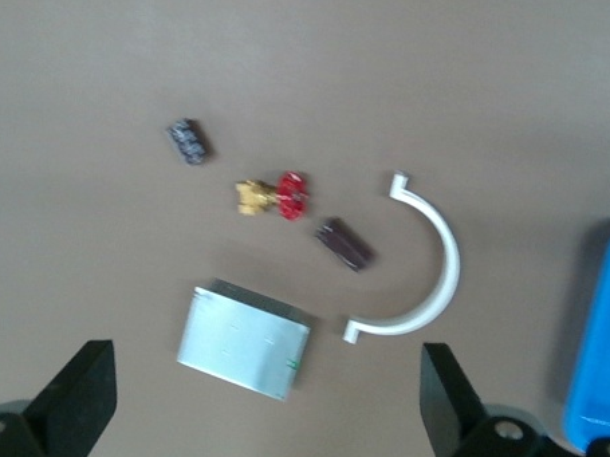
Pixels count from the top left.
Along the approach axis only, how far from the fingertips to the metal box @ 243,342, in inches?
16.0 inches
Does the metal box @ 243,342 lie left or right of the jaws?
Left
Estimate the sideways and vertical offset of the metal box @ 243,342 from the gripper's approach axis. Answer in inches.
2.2 inches left; 6.4 inches down
